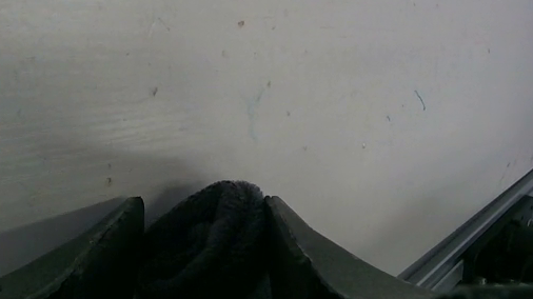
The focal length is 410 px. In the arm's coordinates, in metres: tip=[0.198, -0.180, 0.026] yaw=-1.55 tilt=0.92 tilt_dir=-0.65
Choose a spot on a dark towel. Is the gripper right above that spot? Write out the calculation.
Dark towel: at (202, 285)
Where the gripper would land: (204, 201)
Offset right in the image ≈ -0.013 m
Offset up in the image ≈ -0.020 m
Image right, in the arm's axes = (cos(yaw), sin(yaw)) = (cos(-1.55), sin(-1.55)) = (0.021, -1.000)
Image up, in the arm's axes = (-sin(yaw), cos(yaw)) = (1.000, 0.021)
Move = offset right × image right + offset up × image up = -0.013 × (0.021, -1.000) + (-0.020) × (1.000, 0.021) = (-0.020, 0.013) m
New position = tip + move = (0.198, -0.180) + (-0.020, 0.013) = (0.178, -0.167) m
Length of the move = √((-0.020)² + 0.013²) = 0.024 m
Lined up (within 0.02 m)? 0.024 ≥ 0.02, so no
